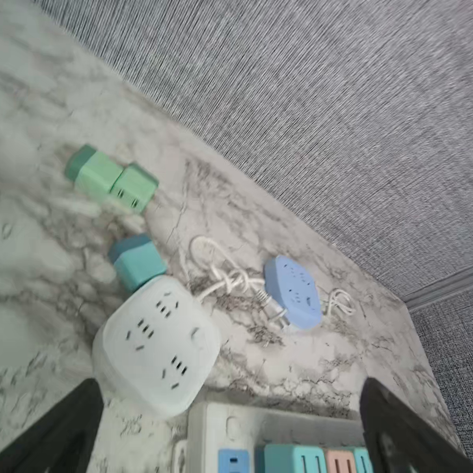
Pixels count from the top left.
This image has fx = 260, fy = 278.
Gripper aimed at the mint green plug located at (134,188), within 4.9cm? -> No
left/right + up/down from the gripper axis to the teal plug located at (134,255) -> Left: 8.7cm / down: 3.8cm
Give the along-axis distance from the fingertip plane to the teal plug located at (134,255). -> 15.7cm
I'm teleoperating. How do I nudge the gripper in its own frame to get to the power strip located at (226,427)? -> Right: 0.0cm / down: 14.3cm / forward: 6.9cm
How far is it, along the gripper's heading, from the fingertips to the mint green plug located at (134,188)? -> 22.6cm
